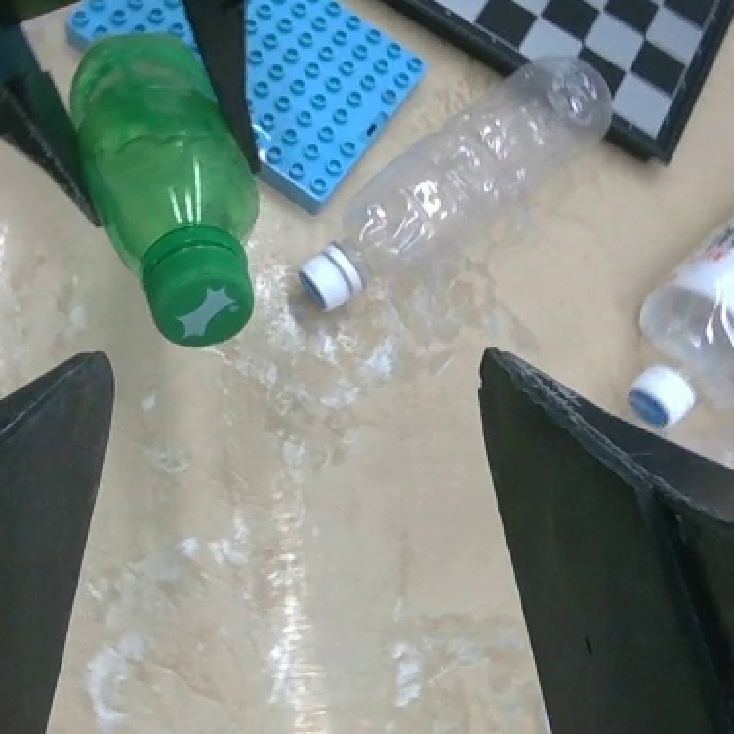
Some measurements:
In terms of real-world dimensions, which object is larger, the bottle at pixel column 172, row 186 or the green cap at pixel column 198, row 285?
The bottle
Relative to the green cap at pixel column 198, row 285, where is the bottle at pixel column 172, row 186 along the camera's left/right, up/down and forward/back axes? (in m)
0.011 meters to the left, 0.030 meters up, 0.024 meters forward
